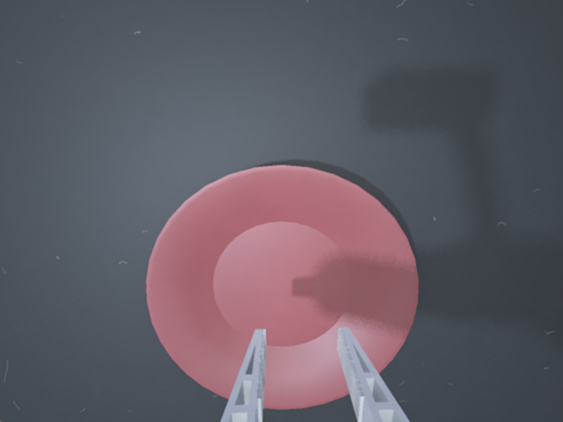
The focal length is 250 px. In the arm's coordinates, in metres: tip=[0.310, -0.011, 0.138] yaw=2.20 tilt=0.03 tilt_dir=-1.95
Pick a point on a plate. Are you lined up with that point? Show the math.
Plate: at (281, 281)
Spot straight below the gripper: (296, 289)
Offset right in the picture ≈ -0.010 m
Offset up in the picture ≈ 0.005 m
Picture right, in the arm's axes = (cos(yaw), sin(yaw)) = (cos(2.20), sin(2.20)) = (-0.589, 0.808)
Picture up, in the arm's axes = (-sin(yaw), cos(yaw)) = (-0.808, -0.589)
Move = offset right × picture right + offset up × picture up = -0.010 × (-0.589, 0.808) + 0.005 × (-0.808, -0.589) = (0.002, -0.011) m
Goal = tip + move = (0.310, -0.011) + (0.002, -0.011) = (0.312, -0.022) m
Distance to move = √(0.002² + (-0.011)²) = 0.011 m
Lined up (within 0.02 m)? 0.011 < 0.02, so yes
